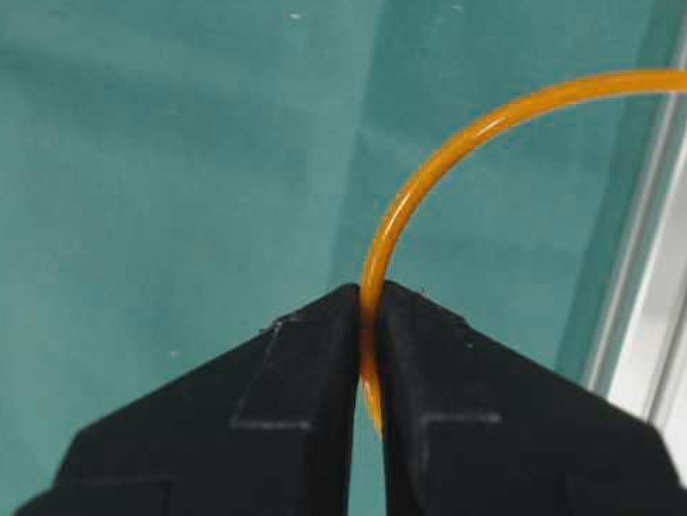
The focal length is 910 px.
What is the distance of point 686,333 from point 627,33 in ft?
0.289

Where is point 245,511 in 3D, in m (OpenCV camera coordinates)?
(-0.008, 0.020, 0.071)

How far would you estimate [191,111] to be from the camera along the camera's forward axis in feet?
0.906

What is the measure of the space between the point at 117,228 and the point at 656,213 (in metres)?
0.163

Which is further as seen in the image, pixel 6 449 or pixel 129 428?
pixel 6 449

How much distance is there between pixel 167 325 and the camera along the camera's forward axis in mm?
300

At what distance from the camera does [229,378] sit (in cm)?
9.8

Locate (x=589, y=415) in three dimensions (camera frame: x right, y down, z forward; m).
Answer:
(0.024, 0.015, 0.087)

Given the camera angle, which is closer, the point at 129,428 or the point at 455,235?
the point at 129,428

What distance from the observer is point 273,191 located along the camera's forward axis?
0.283 metres

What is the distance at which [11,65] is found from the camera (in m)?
0.274

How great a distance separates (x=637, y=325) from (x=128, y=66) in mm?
166

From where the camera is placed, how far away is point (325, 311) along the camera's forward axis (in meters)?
0.132

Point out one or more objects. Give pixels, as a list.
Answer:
- rubber (514, 111)

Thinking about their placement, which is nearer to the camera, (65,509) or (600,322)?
(65,509)

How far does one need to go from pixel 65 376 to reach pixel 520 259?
0.509 feet

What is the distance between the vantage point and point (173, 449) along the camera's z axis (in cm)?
8.0

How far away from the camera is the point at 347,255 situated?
0.288m
